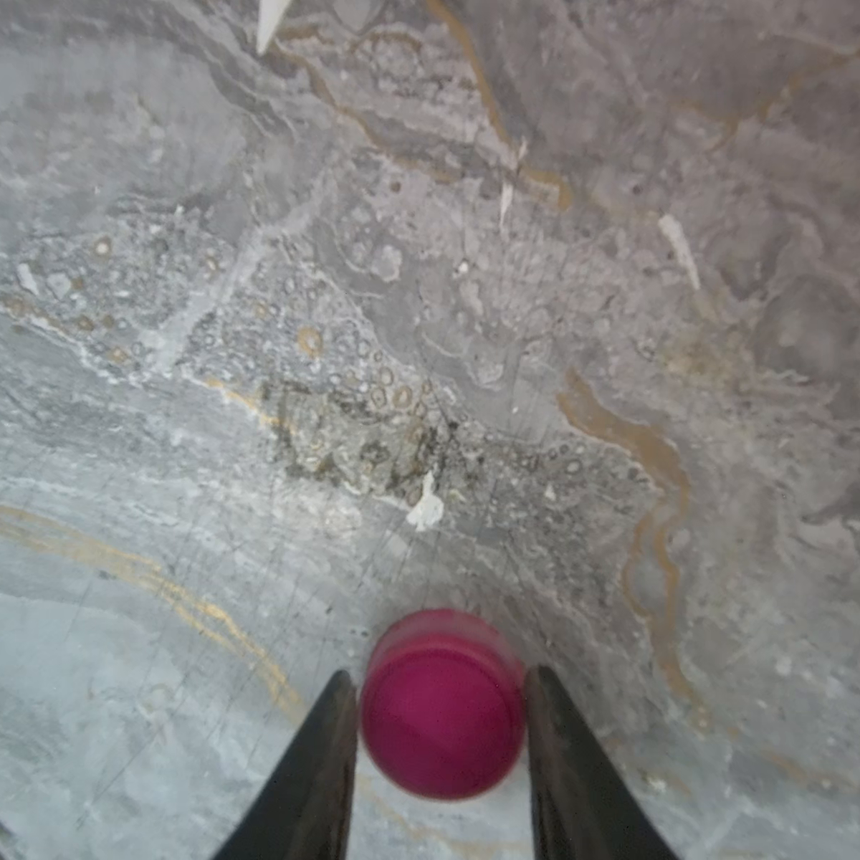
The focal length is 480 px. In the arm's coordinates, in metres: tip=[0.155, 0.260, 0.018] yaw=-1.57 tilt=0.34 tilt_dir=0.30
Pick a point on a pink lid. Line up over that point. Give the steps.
Pink lid: pixel (443, 676)
Where the gripper would land: (450, 698)
Offset right in the image: about -0.001 m
Offset up in the image: about 0.009 m
Image right, in the arm's axes = (cos(yaw), sin(yaw)) = (cos(-1.57), sin(-1.57)) = (0.001, -1.000)
Image up, in the arm's axes = (-sin(yaw), cos(yaw)) = (1.000, 0.001)
Move = offset right * image right + offset up * image up = -0.001 * (0.001, -1.000) + 0.009 * (1.000, 0.001) = (0.009, 0.001) m
Target = tip + move = (0.155, 0.260) + (0.009, 0.001) = (0.164, 0.261) m
Distance to move = sqrt(0.009^2 + 0.001^2) = 0.009 m
Already lined up (within 0.02 m)? 0.009 < 0.02, so yes
